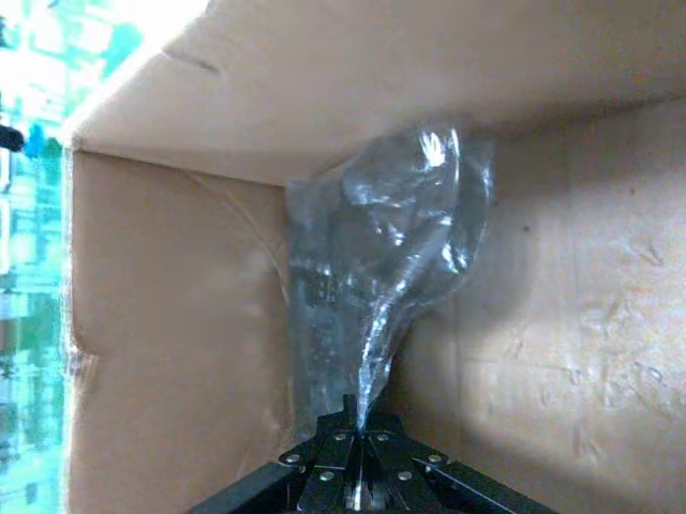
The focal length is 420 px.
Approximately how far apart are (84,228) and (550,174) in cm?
22.8

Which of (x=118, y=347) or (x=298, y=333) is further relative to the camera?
(x=298, y=333)

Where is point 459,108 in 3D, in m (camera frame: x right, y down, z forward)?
(0.051, -0.063, 0.181)

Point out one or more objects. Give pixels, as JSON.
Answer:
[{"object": "bag", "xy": [391, 246]}]

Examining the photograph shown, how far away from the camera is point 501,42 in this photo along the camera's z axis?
0.437 feet

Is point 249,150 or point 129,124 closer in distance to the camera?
point 129,124

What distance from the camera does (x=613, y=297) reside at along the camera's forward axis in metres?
0.181

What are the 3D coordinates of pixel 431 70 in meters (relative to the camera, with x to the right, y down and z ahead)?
(0.033, -0.066, 0.149)

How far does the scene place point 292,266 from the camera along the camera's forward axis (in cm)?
29.3

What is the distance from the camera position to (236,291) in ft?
0.884

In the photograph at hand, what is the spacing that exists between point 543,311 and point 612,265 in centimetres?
3.6

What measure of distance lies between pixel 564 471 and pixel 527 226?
11.5 cm

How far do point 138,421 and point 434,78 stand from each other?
0.716ft

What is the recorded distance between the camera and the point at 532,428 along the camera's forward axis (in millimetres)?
202

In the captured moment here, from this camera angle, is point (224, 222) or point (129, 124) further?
point (224, 222)

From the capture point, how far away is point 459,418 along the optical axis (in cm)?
22.8

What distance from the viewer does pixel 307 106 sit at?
174 mm

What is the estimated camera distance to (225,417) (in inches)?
10.18
